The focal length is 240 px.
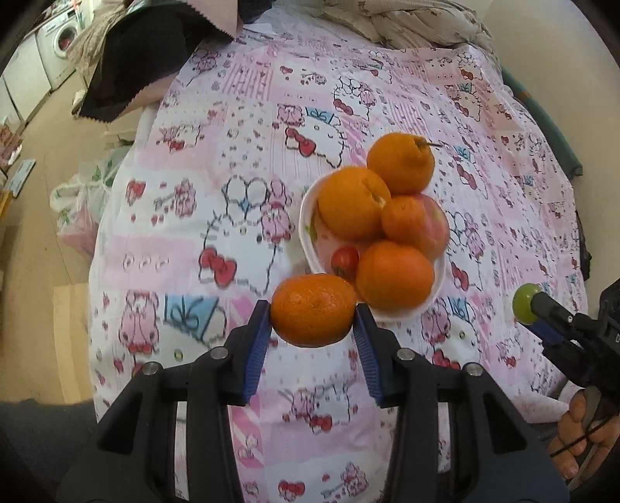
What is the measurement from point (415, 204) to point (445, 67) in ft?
2.376

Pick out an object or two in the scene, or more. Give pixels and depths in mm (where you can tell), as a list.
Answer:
- white plastic bag (83, 201)
- small red cherry tomato (345, 259): 239 mm
- bunched beige quilt (419, 23)

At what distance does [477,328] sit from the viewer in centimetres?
27.1

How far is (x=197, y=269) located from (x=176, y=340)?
7.1cm

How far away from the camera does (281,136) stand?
1.016 feet

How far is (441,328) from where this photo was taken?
0.856 feet

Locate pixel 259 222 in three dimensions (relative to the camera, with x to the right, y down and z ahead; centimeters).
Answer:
(-5.7, -2.7, 25.2)

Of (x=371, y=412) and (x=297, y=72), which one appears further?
(x=297, y=72)

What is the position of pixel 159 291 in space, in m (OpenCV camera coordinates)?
(-0.143, 0.041, 0.189)

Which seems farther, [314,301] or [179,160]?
[179,160]

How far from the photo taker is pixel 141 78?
0.804 feet

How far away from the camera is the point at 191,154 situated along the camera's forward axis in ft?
0.852

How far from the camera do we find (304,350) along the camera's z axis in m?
0.213

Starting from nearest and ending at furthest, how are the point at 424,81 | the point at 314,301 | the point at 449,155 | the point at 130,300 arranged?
1. the point at 314,301
2. the point at 130,300
3. the point at 449,155
4. the point at 424,81

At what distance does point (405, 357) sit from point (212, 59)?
1.695 ft

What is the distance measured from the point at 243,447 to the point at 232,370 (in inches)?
6.76

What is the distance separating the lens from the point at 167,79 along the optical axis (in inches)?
10.48

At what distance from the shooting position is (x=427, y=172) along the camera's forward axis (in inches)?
9.51
